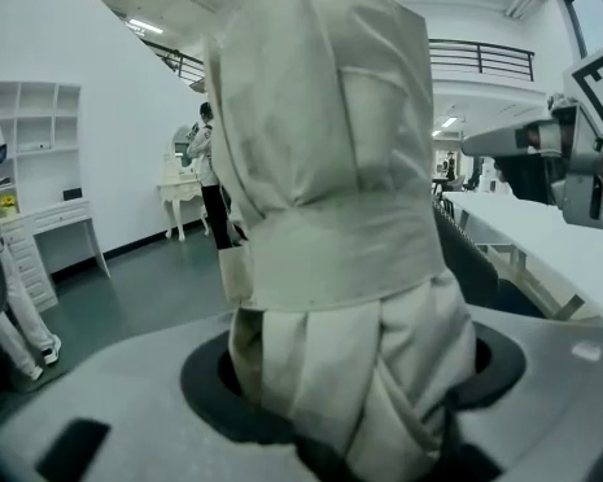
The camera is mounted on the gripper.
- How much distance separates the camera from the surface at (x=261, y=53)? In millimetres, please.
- Looks like 58 mm.
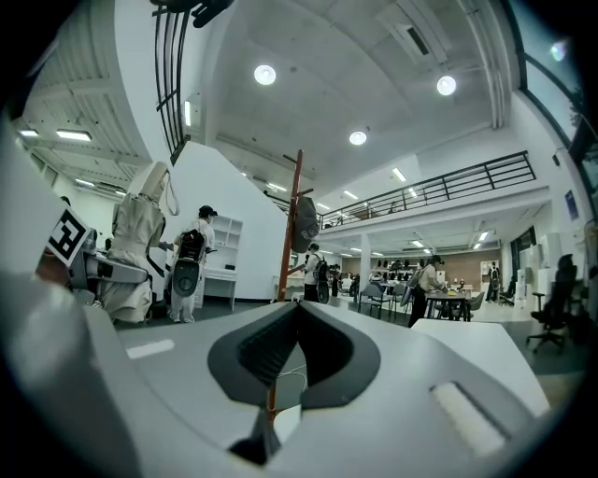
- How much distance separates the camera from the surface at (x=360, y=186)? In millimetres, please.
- Looks like 5633 mm.
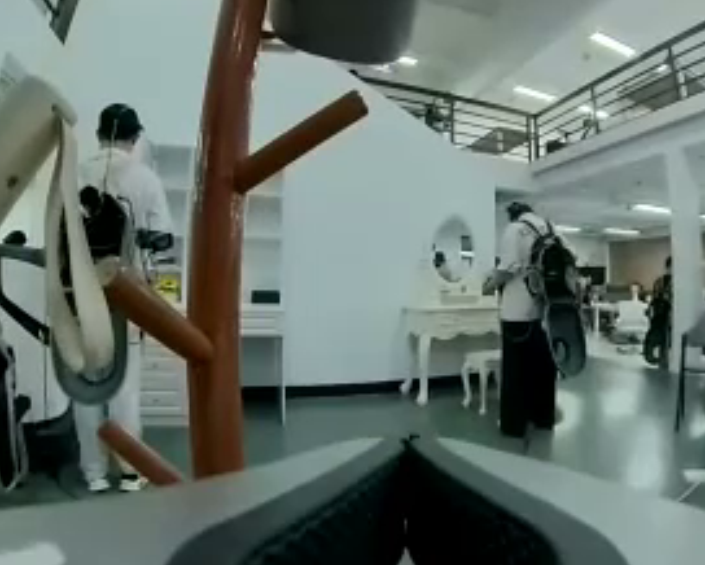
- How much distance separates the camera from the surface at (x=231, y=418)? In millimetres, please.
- Looks like 242 mm.
